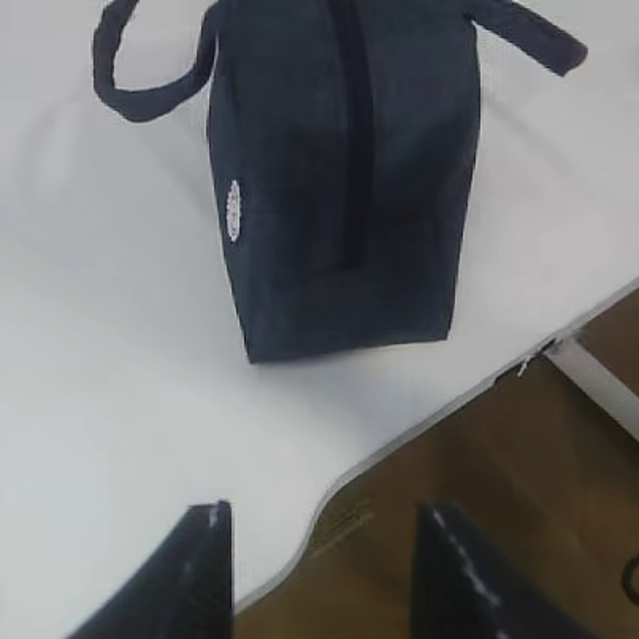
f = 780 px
1. With a tolerance of 4 centimetres, is the gripper pointed at the zipper? Reply YES or NO.
YES.
2. how far till the fingertips are even with the bag at (343,122)
26.8 centimetres.
3. how far ahead along the gripper direction is the zipper
28.2 centimetres.
4. In the gripper's frame of reference, is the bag at (343,122) up or down from the jaws' axis, and how much?
4.7 centimetres up.
5. State whether the bag at (343,122) appears left or right of the gripper.
Right.
